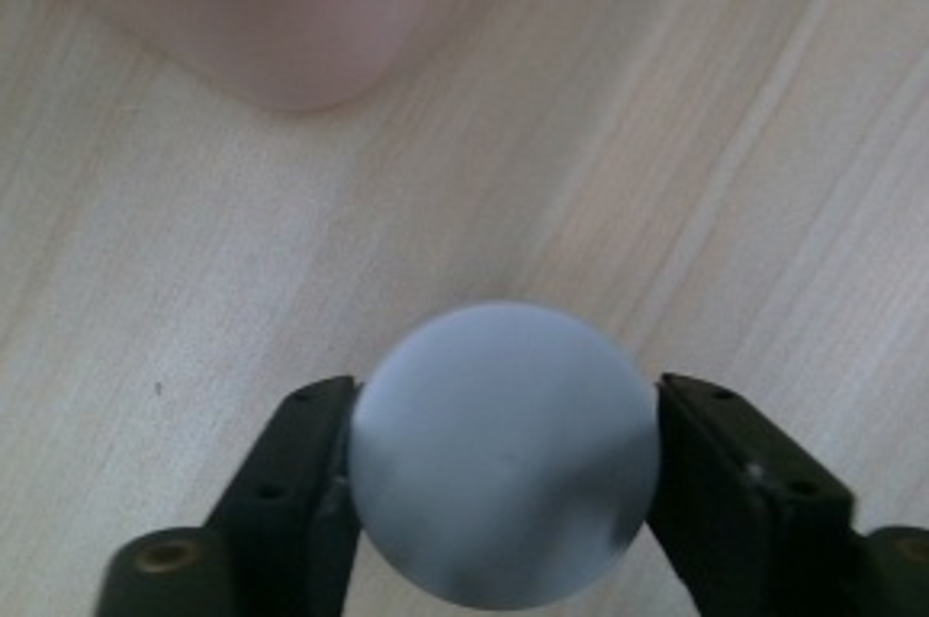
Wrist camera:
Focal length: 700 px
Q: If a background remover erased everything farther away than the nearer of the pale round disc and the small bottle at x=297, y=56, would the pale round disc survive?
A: yes
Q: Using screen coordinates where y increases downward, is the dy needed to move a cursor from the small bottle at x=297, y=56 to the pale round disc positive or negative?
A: positive
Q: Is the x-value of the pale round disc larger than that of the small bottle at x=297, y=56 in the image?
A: yes
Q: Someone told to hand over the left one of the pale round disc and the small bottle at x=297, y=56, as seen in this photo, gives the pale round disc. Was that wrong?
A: yes
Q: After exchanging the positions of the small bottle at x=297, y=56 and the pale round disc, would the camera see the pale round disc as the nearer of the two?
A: no
